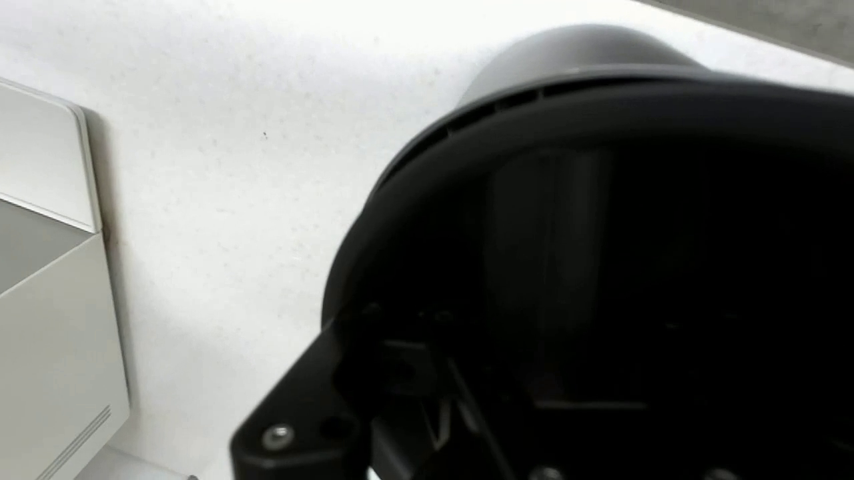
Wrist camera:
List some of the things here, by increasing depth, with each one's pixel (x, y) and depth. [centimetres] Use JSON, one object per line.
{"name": "gray round object", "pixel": [277, 437], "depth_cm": 8.7}
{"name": "white appliance", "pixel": [63, 394], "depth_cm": 39.4}

